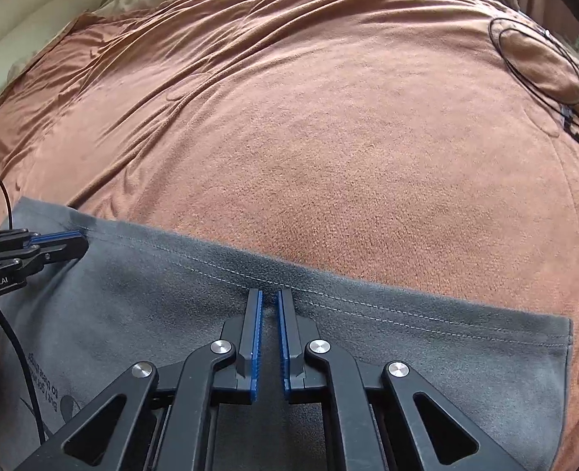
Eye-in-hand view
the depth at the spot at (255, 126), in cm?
16.3cm
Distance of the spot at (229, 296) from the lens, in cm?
12.0cm
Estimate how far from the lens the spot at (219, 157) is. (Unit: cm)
15.4cm
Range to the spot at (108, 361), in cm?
11.3cm
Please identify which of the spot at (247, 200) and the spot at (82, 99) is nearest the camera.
the spot at (247, 200)
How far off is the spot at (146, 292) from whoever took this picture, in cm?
12.7cm
